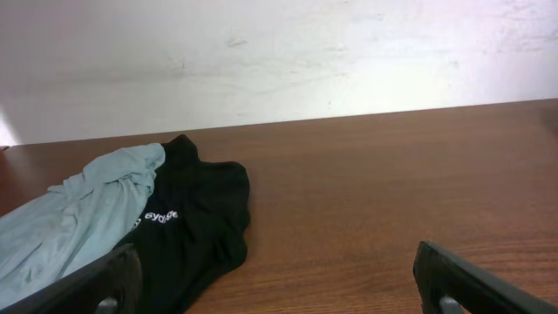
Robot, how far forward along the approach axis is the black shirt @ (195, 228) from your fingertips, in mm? For the fingertips to be even with the black shirt @ (195, 228), the arm must advance 180 millimeters.
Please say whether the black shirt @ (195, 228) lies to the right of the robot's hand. nope
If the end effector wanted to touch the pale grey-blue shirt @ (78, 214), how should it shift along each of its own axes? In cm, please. In the end effector's frame, the offset from the fingertips to the pale grey-blue shirt @ (78, 214) is 24.8 centimeters left, 14.3 centimeters down and 20.8 centimeters forward.
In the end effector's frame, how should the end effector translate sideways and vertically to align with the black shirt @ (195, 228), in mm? To center the black shirt @ (195, 228) on the tool axis, the gripper moves 94 millimeters left and 140 millimeters down.
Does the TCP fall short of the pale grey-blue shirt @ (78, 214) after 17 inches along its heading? nope
